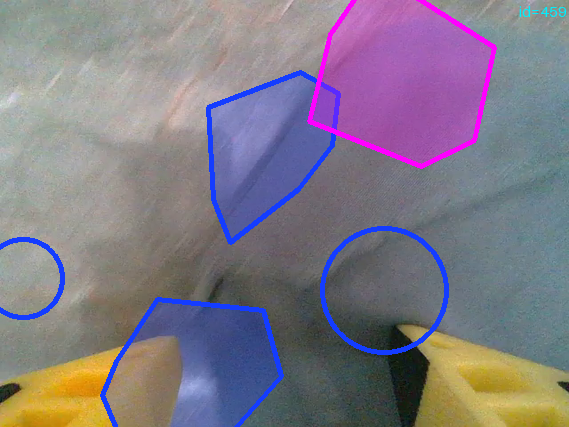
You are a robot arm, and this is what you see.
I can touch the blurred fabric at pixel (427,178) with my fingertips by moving 4.3 cm to the right, 3.5 cm up and 3.3 cm forward.
